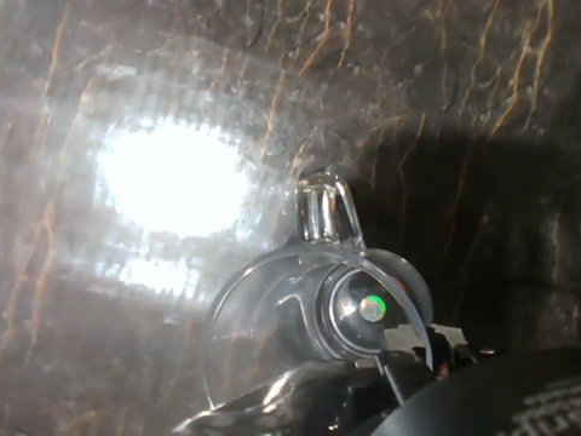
Seen from the camera, pixel (133, 108) lies at a depth of 38 cm.
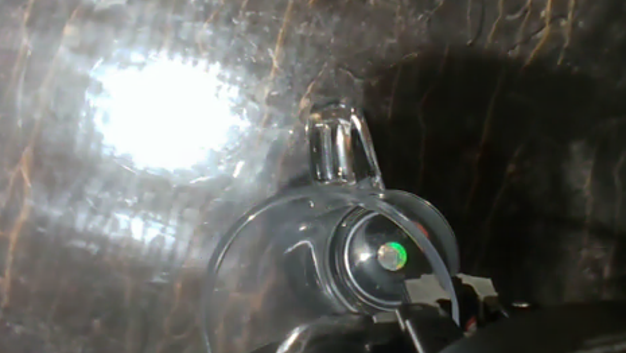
Seen from the camera, pixel (411, 26) lies at a depth of 39 cm.
